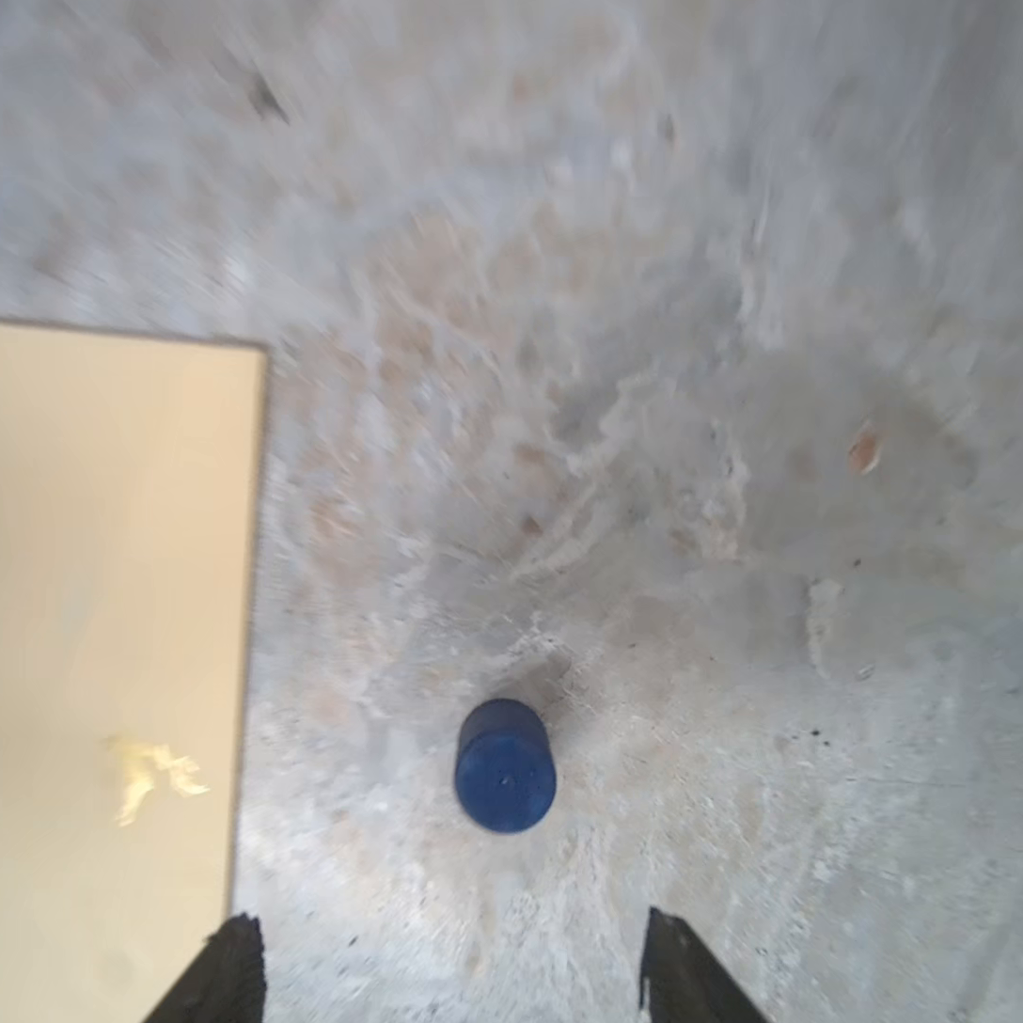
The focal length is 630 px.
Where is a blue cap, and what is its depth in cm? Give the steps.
Location: (506, 765)
Edge pixels: (455, 761), (555, 772)
Span in the image = √((555 - 455)² + (772 - 761)²) = 101 px
Actual span ≈ 2.4 cm
Depth = focal length · actual span / span in the image = 630 · 2.4 / 101 = 15.0 cm
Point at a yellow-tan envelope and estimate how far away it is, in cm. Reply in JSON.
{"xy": [50, 570], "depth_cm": 17.7}
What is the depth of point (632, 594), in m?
0.170
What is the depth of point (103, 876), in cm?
18.5
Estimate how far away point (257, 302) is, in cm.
16.8
